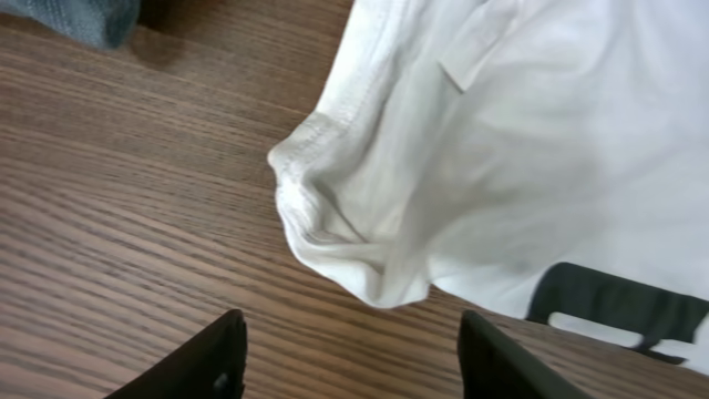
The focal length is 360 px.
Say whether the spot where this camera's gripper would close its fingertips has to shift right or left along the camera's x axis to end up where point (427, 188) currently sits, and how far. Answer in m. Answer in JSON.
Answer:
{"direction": "right", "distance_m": 0.033}

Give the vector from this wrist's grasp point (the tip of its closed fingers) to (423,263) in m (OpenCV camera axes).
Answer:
(0.031, -0.006, 0.063)

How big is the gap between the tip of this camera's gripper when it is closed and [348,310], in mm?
79

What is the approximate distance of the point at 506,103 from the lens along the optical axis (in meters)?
0.153

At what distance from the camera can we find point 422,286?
0.156 m

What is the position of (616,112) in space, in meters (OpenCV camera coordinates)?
(0.114, -0.038, 0.155)

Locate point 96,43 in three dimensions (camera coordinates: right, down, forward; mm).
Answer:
(-83, -50, 114)

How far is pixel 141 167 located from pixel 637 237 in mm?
228

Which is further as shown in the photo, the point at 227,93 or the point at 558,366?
the point at 558,366

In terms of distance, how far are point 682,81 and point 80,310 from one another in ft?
0.949

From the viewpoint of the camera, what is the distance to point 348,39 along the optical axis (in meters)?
0.144

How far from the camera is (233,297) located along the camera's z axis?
0.551ft

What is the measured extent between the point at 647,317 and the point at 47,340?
11.30 inches

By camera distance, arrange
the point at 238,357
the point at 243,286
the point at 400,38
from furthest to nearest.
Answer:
1. the point at 243,286
2. the point at 400,38
3. the point at 238,357

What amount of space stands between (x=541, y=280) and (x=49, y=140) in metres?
0.223

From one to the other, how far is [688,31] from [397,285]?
161 millimetres

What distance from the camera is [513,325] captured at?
177mm

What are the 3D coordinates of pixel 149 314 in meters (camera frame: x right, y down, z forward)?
(-0.098, 0.054, 0.169)

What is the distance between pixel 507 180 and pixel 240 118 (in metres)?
0.119

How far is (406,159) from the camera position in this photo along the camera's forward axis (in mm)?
156

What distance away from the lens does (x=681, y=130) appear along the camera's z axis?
0.158m

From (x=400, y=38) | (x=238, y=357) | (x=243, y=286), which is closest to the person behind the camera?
(x=238, y=357)

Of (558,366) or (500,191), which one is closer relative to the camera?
(500,191)

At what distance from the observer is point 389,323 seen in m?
0.175

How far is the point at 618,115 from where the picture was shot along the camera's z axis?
0.156m

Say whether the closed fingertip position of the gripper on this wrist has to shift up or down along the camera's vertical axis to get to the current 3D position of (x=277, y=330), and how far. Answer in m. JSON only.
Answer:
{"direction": "down", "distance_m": 0.029}

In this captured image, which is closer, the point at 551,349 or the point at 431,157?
the point at 431,157
